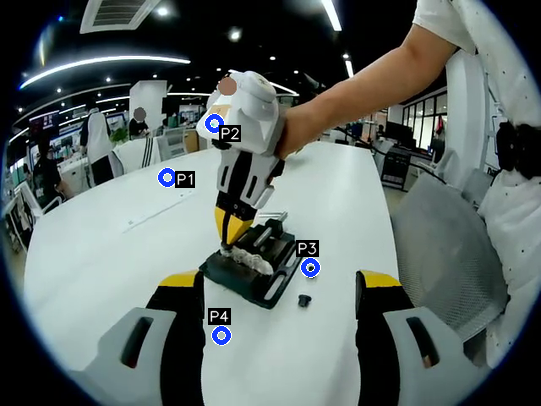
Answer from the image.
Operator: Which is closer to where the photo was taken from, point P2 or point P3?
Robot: Point P2.
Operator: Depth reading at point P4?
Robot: 16.5 centimetres.
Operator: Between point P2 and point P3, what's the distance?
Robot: 24.5 centimetres.
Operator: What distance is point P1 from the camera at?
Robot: 68.1 centimetres.
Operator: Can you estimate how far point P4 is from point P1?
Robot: 71.1 centimetres.
